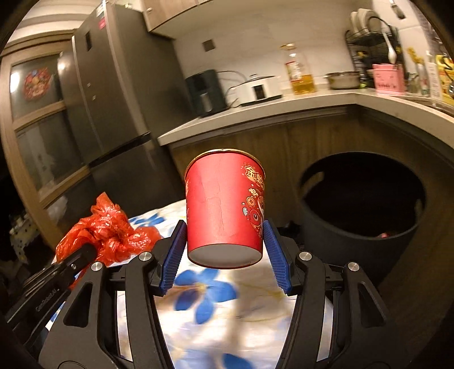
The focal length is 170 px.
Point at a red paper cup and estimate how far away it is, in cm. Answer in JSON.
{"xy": [225, 210], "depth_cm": 10.9}
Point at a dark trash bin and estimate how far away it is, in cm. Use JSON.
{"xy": [366, 204], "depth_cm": 27.7}
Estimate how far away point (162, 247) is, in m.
0.088
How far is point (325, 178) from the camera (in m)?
0.302
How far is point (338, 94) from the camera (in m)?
0.531
